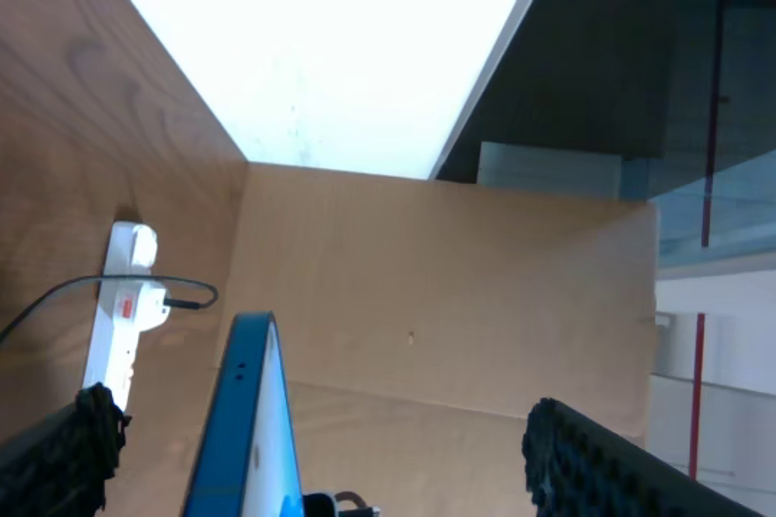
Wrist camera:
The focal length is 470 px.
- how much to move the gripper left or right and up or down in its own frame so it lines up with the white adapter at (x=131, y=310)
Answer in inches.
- You'd move 7.4 in left and 6.7 in down.
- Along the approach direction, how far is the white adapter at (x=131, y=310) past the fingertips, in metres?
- 0.310 m.
